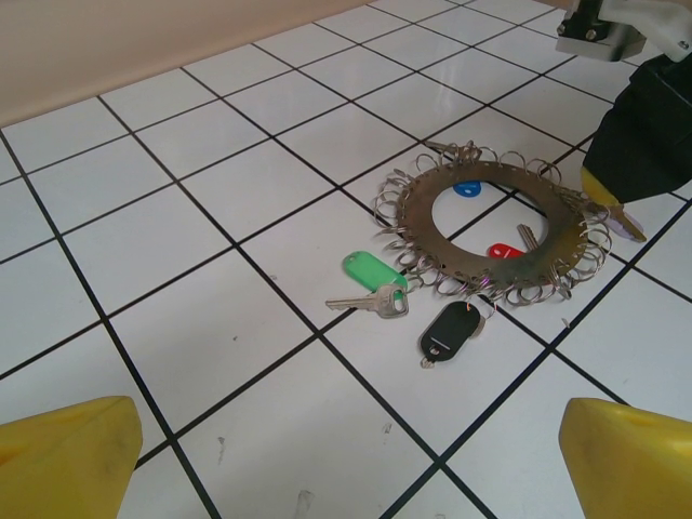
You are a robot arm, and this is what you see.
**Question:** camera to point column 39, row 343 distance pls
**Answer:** 27 centimetres, roughly.

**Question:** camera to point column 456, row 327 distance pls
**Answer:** 26 centimetres, roughly.

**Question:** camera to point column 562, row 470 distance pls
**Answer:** 21 centimetres, roughly.

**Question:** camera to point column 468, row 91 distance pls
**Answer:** 46 centimetres, roughly.

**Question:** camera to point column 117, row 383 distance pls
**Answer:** 25 centimetres, roughly.

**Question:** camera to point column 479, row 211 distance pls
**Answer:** 34 centimetres, roughly.

